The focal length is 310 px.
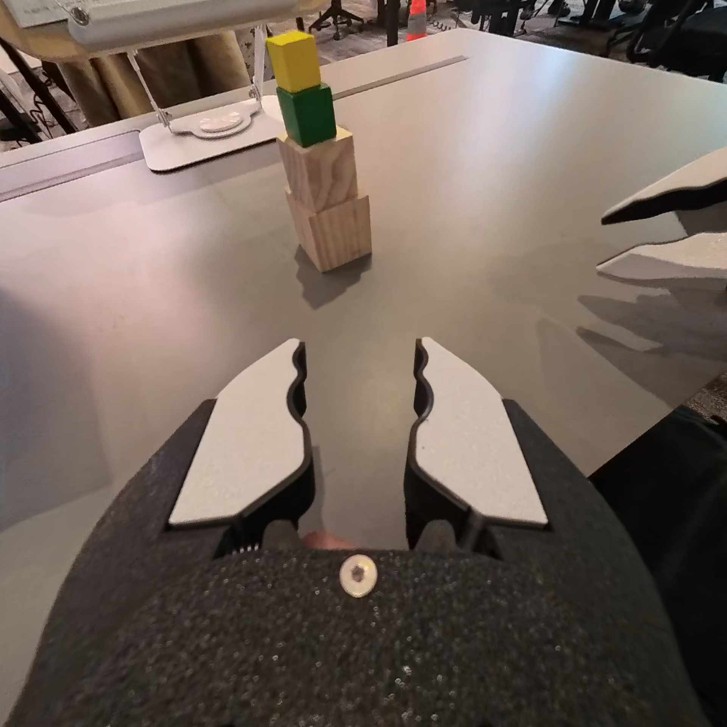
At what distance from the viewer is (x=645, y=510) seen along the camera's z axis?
26.0 centimetres

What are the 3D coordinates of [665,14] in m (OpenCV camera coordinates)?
(1.394, -1.611, 1.408)

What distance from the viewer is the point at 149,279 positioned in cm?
27.3

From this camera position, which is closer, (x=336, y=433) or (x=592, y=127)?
(x=336, y=433)

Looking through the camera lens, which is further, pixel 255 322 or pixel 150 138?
pixel 150 138

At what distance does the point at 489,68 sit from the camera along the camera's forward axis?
1.655 ft

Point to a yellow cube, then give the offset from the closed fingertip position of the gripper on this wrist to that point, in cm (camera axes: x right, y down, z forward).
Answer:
(293, 61), offset (-3.7, -15.3, 2.1)

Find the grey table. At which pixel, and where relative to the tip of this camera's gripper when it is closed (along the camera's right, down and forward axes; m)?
(118, 314), offset (-0.201, -0.030, 0.108)

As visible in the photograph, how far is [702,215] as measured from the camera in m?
0.18

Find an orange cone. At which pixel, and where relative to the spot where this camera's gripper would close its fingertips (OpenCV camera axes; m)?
(417,19), offset (0.239, -1.515, 1.211)

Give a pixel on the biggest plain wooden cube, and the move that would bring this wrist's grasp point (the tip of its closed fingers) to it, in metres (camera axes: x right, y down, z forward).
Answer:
(334, 232), offset (-0.021, -0.092, 0.093)

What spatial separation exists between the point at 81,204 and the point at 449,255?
0.43m

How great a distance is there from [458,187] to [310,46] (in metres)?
0.20

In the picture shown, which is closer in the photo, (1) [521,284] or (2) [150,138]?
(1) [521,284]

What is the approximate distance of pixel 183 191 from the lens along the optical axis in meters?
0.36

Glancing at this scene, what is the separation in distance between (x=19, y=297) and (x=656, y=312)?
20.31 inches

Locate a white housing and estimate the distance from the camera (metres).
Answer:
(177, 16), 0.287 metres

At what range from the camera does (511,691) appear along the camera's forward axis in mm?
38

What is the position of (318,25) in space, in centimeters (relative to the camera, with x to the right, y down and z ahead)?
(-53.5, -402.7, 363.4)

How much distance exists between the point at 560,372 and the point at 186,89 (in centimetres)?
184.8

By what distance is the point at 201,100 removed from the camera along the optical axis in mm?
522

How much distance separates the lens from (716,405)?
0.89 m

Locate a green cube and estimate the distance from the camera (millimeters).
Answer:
(306,114), 181 millimeters
